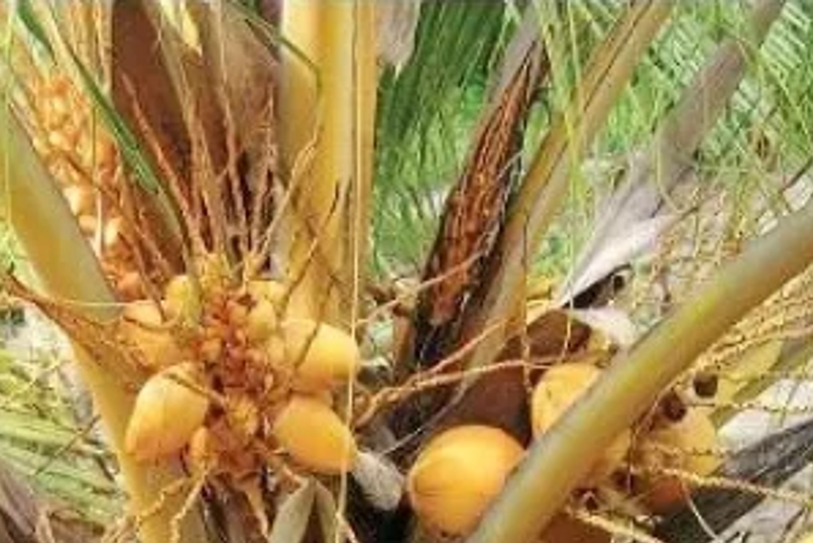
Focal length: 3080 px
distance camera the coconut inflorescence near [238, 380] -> 3.20 metres
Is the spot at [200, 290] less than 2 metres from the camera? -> no
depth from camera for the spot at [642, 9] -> 3.63 metres
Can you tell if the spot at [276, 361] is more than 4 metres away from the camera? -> no
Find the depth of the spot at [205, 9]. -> 3.43 metres
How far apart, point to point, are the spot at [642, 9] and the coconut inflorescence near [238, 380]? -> 0.79 metres
